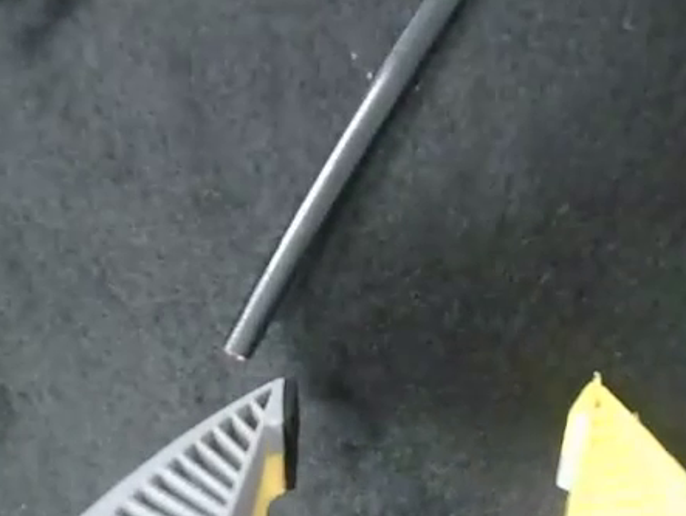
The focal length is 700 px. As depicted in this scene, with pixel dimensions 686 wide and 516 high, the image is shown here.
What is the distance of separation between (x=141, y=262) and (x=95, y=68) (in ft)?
0.112

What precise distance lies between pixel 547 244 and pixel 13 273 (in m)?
0.096

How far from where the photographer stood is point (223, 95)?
12.0cm

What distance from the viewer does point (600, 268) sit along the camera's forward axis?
4.48 inches

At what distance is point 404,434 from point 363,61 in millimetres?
64

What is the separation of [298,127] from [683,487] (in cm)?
7.9

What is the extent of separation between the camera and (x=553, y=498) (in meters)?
0.120

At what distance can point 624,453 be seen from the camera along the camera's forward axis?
99mm

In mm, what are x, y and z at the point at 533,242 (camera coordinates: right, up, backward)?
(31, 2, -115)

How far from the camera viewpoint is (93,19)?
12.2cm

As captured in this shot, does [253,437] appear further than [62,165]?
No

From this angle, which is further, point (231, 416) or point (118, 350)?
point (118, 350)

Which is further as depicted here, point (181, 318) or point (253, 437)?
point (181, 318)

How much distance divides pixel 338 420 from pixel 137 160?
58 millimetres

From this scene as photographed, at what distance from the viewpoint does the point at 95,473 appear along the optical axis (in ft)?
0.441

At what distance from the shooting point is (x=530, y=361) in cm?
11.8

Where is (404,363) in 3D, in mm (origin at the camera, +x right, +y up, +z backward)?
(11, -18, -121)

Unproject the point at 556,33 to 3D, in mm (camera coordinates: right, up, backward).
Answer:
(33, 34, -110)

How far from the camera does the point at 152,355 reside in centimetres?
12.9

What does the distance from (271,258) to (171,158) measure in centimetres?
2.5

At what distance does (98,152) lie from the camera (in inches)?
4.93
